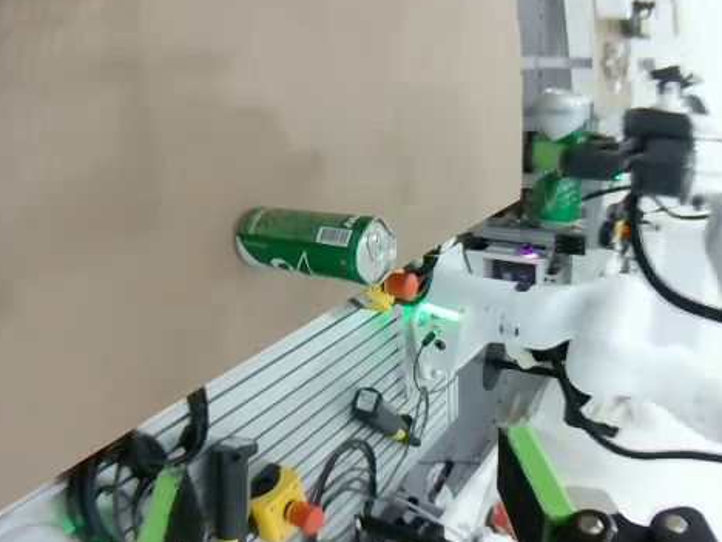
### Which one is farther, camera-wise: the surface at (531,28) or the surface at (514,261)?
surface at (531,28)

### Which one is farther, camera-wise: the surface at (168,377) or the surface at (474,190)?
surface at (474,190)

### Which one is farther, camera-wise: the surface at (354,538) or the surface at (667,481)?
surface at (667,481)

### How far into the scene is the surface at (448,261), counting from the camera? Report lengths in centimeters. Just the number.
104.9

